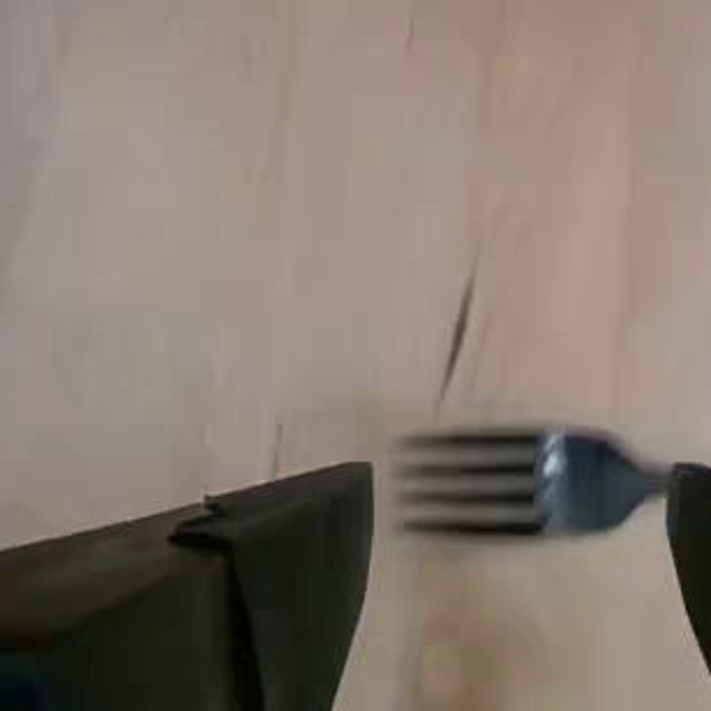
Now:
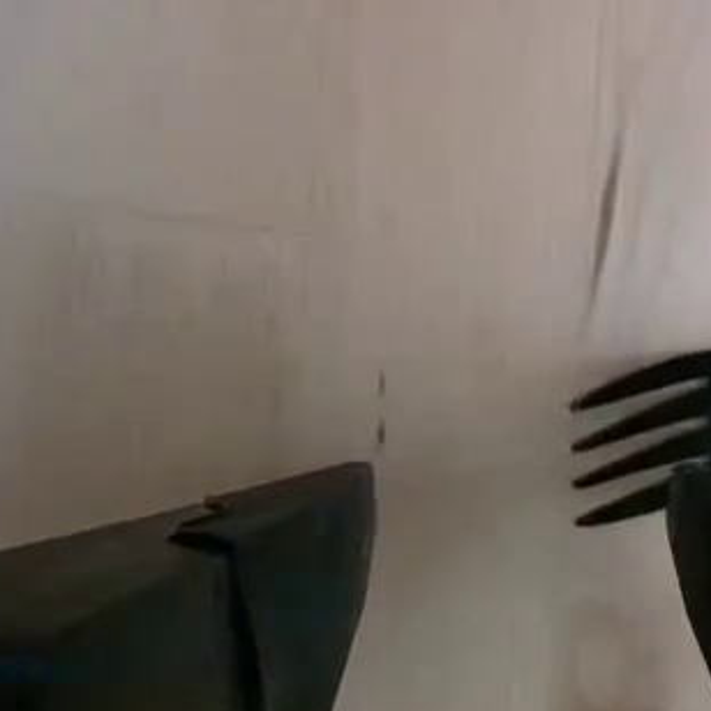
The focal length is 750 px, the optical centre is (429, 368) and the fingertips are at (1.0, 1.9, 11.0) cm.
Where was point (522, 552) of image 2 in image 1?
[387, 574]
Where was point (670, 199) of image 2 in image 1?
[514, 321]
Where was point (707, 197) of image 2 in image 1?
[546, 321]
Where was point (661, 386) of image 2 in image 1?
[500, 451]
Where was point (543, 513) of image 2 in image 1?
[399, 543]
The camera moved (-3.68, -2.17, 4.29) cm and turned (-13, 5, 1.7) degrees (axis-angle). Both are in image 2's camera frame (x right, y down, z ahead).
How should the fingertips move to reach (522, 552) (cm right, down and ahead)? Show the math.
Same point in image 1: (387, 574)
Lens distortion: small
Without the rotation = (387, 574) rotated by (13, -5, -1.7) degrees = (327, 402)
Shift in x = 327 - 522 = -195 px
Pixels from centre = 327 - 429 = -102 px
Depth = (focal length · move right - pixels from centre · move ahead) / shift = (750 · (-3.68) - (-102) · 4.29) / (-195) = (-2760 - (-437.58)) / (-195) = -2322.42 / (-195) = 11.9 cm
Right of the camera = (x - centre x) · depth / focal length = (522 - 429) · 11.9 / 750 = 1.5 cm
Down from the camera = (y - centre y) · depth / focal length = (552 - 368) · 11.9 / 750 = 2.9 cm
From the fingertips = (right, down, depth) - fingertips = (1.5, 2.9, 11.9) - (1.0, 1.9, 11.0) = (0.5, 1.0, 0.9) cm
Between the fingers? maybe
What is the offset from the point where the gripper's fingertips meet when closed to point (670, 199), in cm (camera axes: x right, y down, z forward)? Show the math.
Same point in image 1: (514, 321)
Lens distortion: small
Without the rotation = (514, 321) rotated by (13, -5, -1.7) degrees = (446, 144)
Shift in x = 446 - 670 = -224 px
Pixels from centre = 446 - 429 = 17 px
Depth = (focal length · move right - pixels from centre · move ahead) / shift = (750 · (-3.68) - 17 · 4.29) / (-224) = (-2760 - 72.93) / (-224) = -2832.93 / (-224) = 12.6 cm
Right of the camera = (x - centre x) · depth / focal length = (670 - 429) · 12.6 / 750 = 4.0 cm
Down from the camera = (y - centre y) · depth / focal length = (199 - 368) · 12.6 / 750 = -2.8 cm
From the fingertips = (right, down, depth) - fingertips = (4.0, -2.8, 12.6) - (1.0, 1.9, 11.0) = (3.0, -4.7, 1.6) cm
Between the fingers? no
